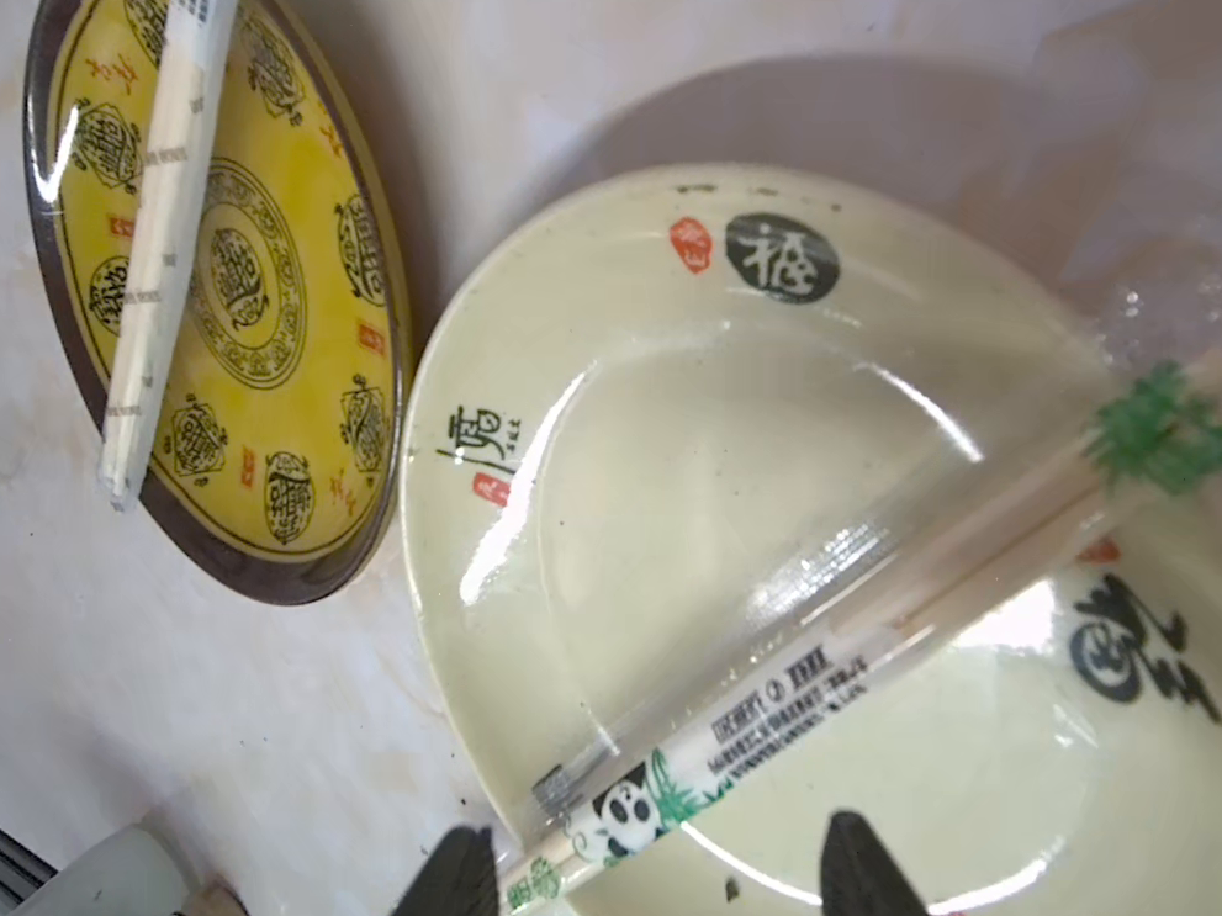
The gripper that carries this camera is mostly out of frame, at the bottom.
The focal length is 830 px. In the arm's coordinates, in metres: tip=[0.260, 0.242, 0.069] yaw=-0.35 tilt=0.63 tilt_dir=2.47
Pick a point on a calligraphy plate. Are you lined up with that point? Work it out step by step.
Calligraphy plate: at (721, 342)
Going straight down, the gripper lands at: (793, 713)
Error right in the picture ≈ -0.022 m
Error up in the picture ≈ 0.047 m
Picture right, in the arm's axes = (cos(yaw), sin(yaw)) = (cos(-0.35), sin(-0.35)) = (0.939, -0.343)
Picture up, in the arm's axes = (-sin(yaw), cos(yaw)) = (0.343, 0.939)
Move = error right · picture right + error up · picture up = -0.022 · (0.939, -0.343) + 0.047 · (0.343, 0.939) = (-0.005, 0.052) m
New position = tip + move = (0.260, 0.242) + (-0.005, 0.052) = (0.255, 0.294) m
Distance to move = √((-0.005)² + 0.052²) = 0.052 m
Lined up (within 0.02 m)? 0.052 ≥ 0.02, so no
